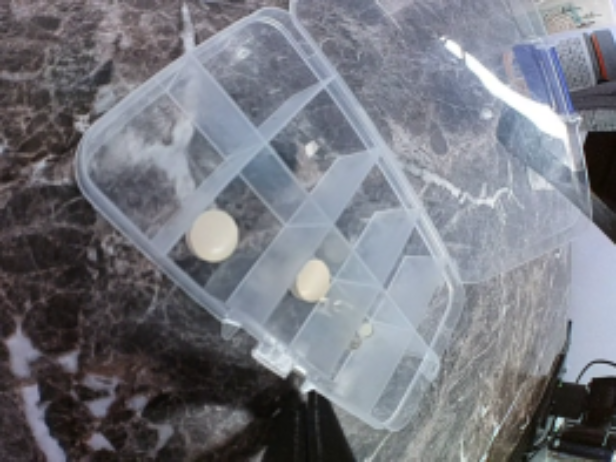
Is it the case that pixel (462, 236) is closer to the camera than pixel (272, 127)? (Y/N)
N
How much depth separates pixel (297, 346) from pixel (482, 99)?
roughly 3.8 inches
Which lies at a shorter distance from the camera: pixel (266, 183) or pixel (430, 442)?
pixel (266, 183)
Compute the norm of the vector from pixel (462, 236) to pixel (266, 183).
roughly 4.7 inches
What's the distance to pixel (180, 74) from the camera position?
roughly 2.9 inches
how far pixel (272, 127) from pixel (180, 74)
roughly 1.2 inches
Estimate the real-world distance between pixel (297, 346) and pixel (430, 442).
roughly 5.0 inches
